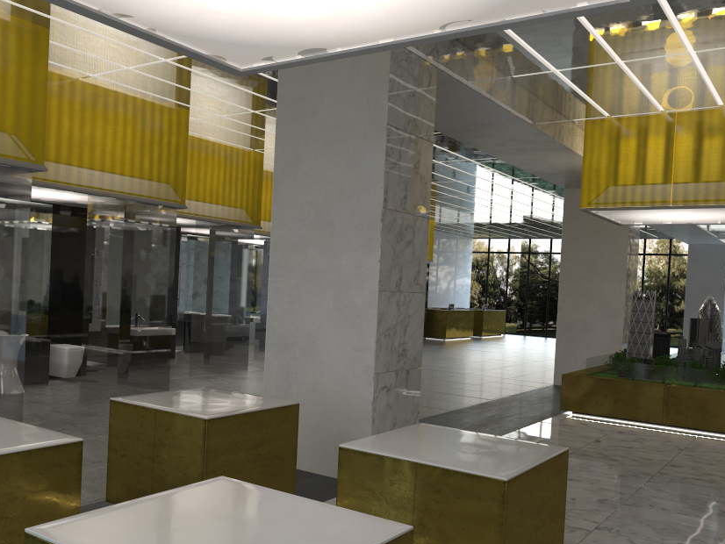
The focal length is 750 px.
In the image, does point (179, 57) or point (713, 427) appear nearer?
point (179, 57)

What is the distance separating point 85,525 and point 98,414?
9.27 metres

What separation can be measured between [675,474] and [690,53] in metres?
5.95

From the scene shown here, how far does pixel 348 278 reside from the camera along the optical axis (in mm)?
9467

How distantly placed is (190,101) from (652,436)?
10.5 meters

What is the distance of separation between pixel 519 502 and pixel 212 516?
2.57 metres

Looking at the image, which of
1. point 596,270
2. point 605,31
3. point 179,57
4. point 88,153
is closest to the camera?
point 605,31

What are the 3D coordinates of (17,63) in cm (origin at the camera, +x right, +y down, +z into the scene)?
(-470, -291, 973)

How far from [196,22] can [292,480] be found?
15.7 ft

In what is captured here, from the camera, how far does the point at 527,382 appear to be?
2229 centimetres

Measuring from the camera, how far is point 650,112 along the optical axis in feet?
51.2

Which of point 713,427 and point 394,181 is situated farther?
point 713,427

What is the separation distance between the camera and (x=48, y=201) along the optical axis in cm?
1523

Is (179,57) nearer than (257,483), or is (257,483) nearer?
(257,483)

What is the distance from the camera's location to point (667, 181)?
15485 mm

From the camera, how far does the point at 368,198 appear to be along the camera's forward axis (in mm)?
9388

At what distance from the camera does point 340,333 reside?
31.1ft

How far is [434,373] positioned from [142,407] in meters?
16.5

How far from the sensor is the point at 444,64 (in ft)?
35.2

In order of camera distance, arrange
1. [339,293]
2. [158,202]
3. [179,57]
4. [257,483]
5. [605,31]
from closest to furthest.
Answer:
[257,483]
[339,293]
[605,31]
[179,57]
[158,202]

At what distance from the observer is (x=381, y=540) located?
3733 millimetres

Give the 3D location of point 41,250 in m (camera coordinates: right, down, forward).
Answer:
(-6.58, -0.47, 14.59)

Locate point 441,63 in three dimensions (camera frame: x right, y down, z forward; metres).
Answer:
(1.00, -2.79, 10.63)
